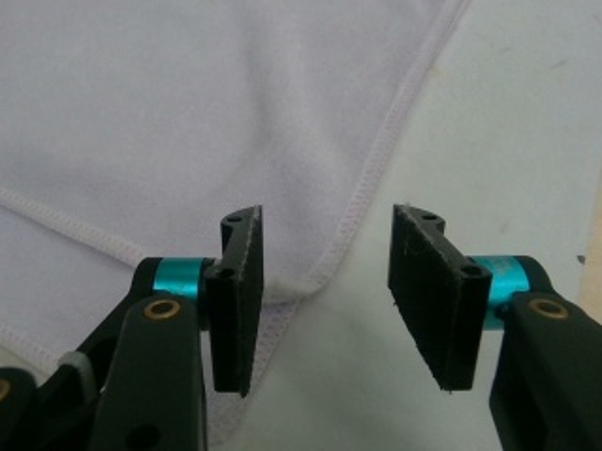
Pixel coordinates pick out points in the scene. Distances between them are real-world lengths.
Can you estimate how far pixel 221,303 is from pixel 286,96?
0.132m.

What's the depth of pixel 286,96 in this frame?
0.182m.

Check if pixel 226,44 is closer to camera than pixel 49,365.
No.

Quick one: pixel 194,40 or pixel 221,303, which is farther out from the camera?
Pixel 194,40.

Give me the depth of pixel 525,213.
0.145m.

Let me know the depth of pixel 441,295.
0.077m.

